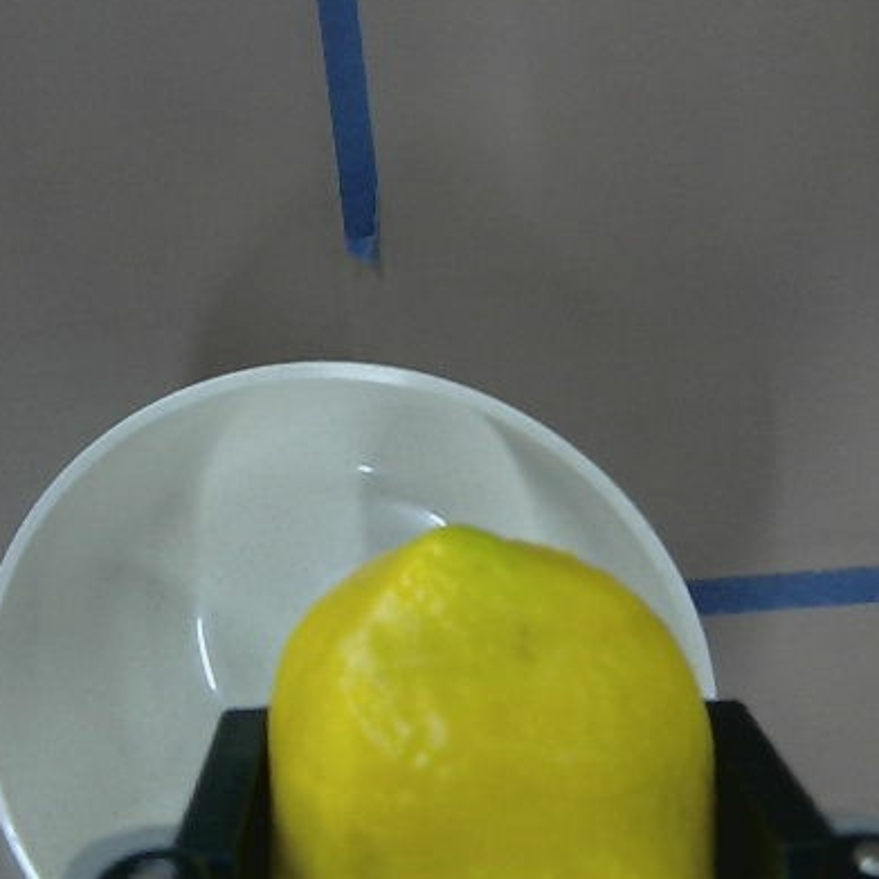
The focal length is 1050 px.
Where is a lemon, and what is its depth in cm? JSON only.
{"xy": [491, 740], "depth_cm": 13.0}
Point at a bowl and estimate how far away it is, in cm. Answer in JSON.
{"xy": [160, 572], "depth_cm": 26.2}
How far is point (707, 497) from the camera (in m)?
0.27
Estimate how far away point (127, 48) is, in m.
0.27
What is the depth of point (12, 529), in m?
0.29
